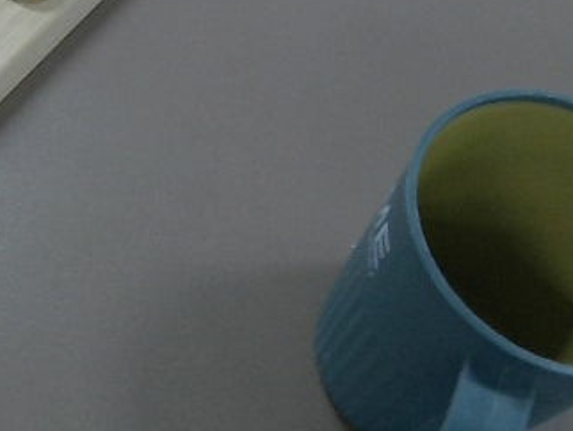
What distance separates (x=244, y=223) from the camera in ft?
1.005

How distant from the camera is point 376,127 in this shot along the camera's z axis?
345 millimetres

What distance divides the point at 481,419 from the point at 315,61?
19.7 cm

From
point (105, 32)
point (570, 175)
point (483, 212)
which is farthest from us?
point (105, 32)

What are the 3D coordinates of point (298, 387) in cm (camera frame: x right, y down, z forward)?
(0.4, 5.8, 27.9)

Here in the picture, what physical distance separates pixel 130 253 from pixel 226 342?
1.83 inches

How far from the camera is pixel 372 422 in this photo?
262 millimetres

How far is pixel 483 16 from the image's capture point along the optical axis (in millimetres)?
393

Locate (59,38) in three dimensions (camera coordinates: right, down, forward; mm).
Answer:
(-90, -70, 323)

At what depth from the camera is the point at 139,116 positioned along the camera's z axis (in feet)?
1.046

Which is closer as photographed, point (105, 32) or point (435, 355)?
point (435, 355)

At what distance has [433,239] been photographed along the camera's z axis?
0.291 metres

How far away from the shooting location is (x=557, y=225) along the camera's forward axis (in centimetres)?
26.8

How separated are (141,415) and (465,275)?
0.123 meters

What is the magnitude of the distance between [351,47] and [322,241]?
0.099 m

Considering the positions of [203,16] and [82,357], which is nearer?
[82,357]

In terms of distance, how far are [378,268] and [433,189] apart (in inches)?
1.80

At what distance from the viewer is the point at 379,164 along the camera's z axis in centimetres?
33.6

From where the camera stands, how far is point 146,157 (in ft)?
1.018

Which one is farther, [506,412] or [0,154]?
[0,154]

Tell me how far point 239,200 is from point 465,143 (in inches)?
3.74

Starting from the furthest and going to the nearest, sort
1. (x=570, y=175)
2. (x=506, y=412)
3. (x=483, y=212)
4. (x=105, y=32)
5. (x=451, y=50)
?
(x=451, y=50) → (x=105, y=32) → (x=483, y=212) → (x=570, y=175) → (x=506, y=412)

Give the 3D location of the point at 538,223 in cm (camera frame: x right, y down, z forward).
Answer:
(7.9, 0.3, 27.2)
